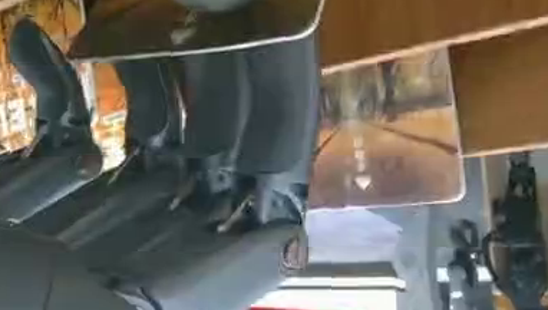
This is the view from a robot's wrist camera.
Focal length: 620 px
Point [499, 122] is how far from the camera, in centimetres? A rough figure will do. roughly 18 centimetres
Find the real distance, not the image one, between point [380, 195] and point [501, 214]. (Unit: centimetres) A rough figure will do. roughly 212 centimetres
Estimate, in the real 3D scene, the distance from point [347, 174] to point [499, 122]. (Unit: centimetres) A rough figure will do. roughly 5 centimetres
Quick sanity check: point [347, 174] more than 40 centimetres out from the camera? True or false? false
